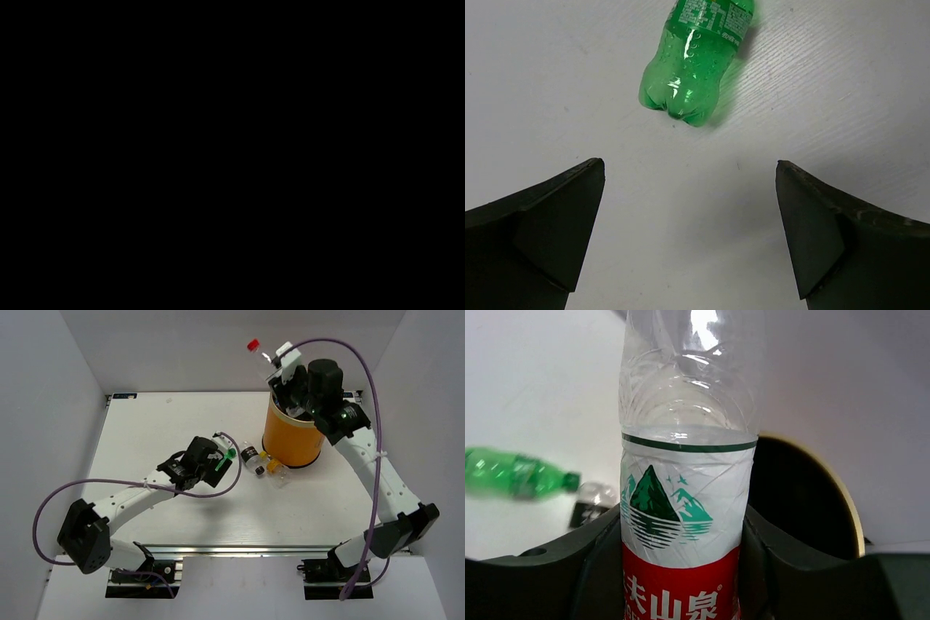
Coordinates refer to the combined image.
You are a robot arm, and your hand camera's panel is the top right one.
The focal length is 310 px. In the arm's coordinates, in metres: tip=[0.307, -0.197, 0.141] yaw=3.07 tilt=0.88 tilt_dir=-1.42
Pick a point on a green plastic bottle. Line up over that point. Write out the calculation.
Green plastic bottle: pixel (699, 50)
Going straight down, the gripper lands at: (734, 146)
Offset right in the picture ≈ -0.015 m
Offset up in the picture ≈ 0.073 m
Picture right, in the arm's axes = (cos(yaw), sin(yaw)) = (cos(3.07), sin(3.07)) = (-0.997, 0.072)
Picture up, in the arm's axes = (-sin(yaw), cos(yaw)) = (-0.072, -0.997)
Move = offset right × picture right + offset up × picture up = -0.015 × (-0.997, 0.072) + 0.073 × (-0.072, -0.997) = (0.010, -0.074) m
Goal = tip + move = (0.307, -0.197) + (0.010, -0.074) = (0.317, -0.271) m
Distance to move = √(0.010² + (-0.074)²) = 0.075 m
Already lined up (within 0.02 m)? 0.075 ≥ 0.02, so no
